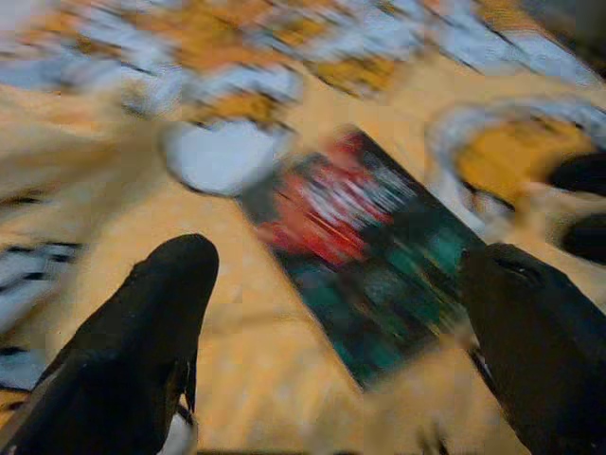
| the book near [369, 266] depth estimate | 11.4in |
| the point at [447, 360] camera range | 9.9in |
| camera range gap the point at [374, 259] over the point at [551, 277] | 8.6in |
| point-to-point distance the book near [369, 266]–the point at [374, 259] | 0.3in |
| nearest pick (the point at [274, 317], the point at [276, 75]) | the point at [274, 317] |
| nearer the camera, the point at [417, 85] or the point at [350, 55] | the point at [417, 85] |
| straight-line distance the point at [274, 317] to the point at [417, 85] | 12.7in |
